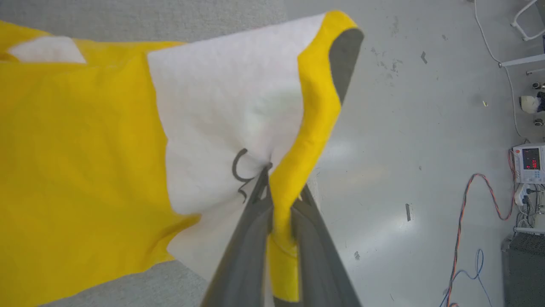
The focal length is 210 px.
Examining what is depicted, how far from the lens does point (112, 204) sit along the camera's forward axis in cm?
12.4

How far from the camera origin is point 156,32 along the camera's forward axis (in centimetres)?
16.1

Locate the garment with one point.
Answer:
(85, 162)

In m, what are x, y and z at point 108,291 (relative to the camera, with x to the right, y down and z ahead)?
(-0.119, 0.101, 0.146)

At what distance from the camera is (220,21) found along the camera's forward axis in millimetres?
186

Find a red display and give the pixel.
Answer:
[530,158]

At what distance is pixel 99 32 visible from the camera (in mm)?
142

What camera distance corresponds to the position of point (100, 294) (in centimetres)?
14.3

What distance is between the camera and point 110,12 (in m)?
0.15

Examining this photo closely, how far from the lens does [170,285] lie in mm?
164

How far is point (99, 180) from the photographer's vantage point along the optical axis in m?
0.12
